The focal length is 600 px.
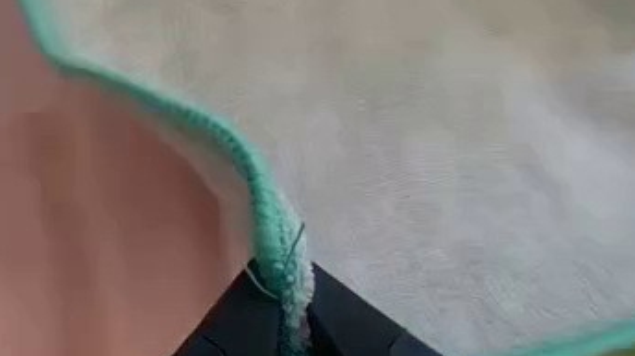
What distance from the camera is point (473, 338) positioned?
0.596 ft

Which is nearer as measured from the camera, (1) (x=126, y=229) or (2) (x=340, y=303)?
(2) (x=340, y=303)

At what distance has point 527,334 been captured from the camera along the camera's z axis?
0.185 meters

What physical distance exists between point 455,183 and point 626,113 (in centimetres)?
6.1

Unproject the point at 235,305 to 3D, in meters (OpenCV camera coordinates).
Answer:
(-0.012, 0.018, 0.082)

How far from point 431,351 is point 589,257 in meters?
0.139

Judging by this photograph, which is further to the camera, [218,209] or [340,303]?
[218,209]

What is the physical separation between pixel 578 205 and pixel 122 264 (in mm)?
143

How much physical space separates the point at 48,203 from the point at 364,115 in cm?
10.3

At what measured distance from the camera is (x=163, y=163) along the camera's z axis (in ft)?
0.606

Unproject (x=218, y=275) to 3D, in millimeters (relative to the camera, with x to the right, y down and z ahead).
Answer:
(-33, 32, 192)

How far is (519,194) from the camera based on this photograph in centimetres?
19.3

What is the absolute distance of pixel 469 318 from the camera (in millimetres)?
183

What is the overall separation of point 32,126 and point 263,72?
2.93 inches

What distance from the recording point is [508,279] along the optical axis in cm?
18.7

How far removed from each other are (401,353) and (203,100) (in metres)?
0.122

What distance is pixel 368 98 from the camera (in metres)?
0.187

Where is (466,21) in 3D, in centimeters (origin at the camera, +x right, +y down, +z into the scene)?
(4.5, -4.9, 19.4)

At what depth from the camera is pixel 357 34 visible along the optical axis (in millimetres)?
187

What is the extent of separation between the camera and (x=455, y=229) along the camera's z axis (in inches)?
7.35

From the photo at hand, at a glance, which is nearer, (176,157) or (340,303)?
(340,303)
